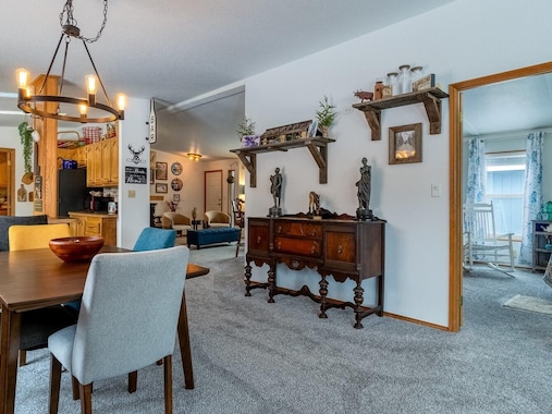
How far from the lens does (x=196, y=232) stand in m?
7.62

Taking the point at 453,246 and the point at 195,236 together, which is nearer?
the point at 453,246

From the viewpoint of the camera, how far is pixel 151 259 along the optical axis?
4.69 ft

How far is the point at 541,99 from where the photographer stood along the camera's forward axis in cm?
446

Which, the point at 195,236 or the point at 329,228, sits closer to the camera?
the point at 329,228

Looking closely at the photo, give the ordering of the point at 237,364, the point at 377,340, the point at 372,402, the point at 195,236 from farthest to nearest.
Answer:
the point at 195,236, the point at 377,340, the point at 237,364, the point at 372,402

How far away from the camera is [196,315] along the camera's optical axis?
321 cm

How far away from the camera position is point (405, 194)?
3.18 m

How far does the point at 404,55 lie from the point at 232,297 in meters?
2.82

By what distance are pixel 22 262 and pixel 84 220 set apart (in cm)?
350

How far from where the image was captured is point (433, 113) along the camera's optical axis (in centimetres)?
293

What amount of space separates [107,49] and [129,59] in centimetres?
28

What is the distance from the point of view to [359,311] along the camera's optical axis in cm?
301

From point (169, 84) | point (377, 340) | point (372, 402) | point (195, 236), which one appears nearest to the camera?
point (372, 402)

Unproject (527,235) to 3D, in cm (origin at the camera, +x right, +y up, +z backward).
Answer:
(387, -45, -575)

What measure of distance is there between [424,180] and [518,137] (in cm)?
409

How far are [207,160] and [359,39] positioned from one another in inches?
329

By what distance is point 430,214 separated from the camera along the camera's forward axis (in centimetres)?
304

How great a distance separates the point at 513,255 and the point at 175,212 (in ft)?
26.9

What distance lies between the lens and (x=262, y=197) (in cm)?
440

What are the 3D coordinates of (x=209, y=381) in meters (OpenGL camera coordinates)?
(-0.38, -0.98, -2.05)

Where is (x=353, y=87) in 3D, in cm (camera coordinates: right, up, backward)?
(73, 114, -352)

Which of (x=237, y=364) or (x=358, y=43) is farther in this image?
(x=358, y=43)
